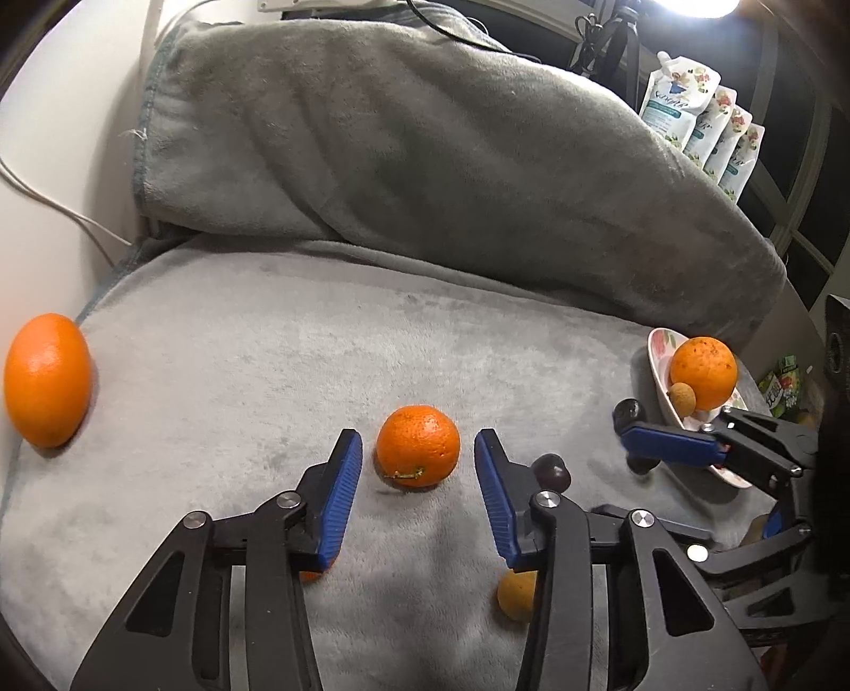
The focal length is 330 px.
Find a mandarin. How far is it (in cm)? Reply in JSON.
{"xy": [418, 445], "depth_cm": 12.8}
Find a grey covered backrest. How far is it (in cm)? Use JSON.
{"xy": [425, 160], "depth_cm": 19.8}
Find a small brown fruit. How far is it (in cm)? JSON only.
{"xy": [517, 594], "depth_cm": 10.0}
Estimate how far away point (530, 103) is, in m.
0.164
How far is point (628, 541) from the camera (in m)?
0.060
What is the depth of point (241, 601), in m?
0.085
